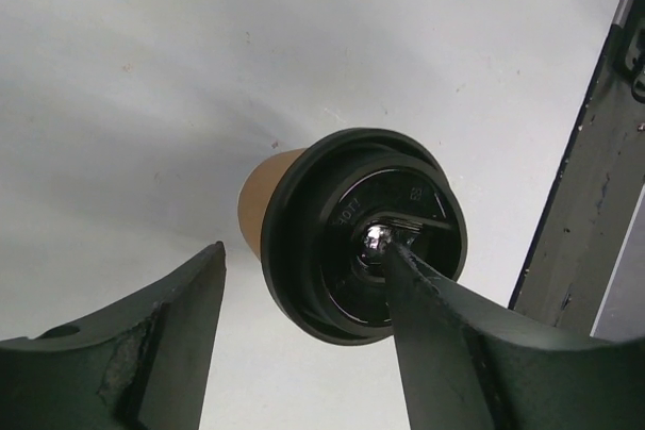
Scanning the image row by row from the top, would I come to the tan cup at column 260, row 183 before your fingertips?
yes
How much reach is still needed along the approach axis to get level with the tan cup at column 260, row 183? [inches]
about 2.3in
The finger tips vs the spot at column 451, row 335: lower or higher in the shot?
higher
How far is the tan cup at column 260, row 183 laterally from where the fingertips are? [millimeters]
22mm left
